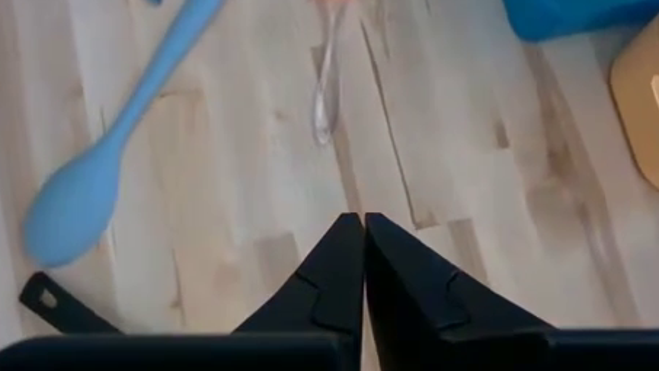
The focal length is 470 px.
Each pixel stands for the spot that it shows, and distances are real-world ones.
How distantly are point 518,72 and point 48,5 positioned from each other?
1.226 feet

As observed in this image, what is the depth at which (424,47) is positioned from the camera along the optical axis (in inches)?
14.40

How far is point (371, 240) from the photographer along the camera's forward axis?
92 millimetres

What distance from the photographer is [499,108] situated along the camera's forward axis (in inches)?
14.26

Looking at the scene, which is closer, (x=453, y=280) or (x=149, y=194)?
(x=453, y=280)

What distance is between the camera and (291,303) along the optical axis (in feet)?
0.218

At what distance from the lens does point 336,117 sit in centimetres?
35.9

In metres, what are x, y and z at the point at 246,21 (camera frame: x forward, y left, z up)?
(0.364, 0.065, 0.129)

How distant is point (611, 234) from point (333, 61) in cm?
24.6

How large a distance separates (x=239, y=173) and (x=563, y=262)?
248mm

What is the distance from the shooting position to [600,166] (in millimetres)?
359

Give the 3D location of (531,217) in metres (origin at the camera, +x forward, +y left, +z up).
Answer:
(0.355, -0.151, -0.024)

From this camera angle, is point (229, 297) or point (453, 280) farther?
point (229, 297)

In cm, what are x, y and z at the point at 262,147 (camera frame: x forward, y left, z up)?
(35.5, 5.0, 2.9)

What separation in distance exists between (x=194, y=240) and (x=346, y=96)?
0.156 meters

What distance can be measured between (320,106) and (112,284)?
200 millimetres

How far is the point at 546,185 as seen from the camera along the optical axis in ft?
1.172

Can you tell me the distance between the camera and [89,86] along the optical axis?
0.356 meters

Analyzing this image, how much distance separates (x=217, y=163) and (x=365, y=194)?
113mm

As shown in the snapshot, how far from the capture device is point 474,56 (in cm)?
36.6

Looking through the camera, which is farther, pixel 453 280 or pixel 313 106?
pixel 313 106
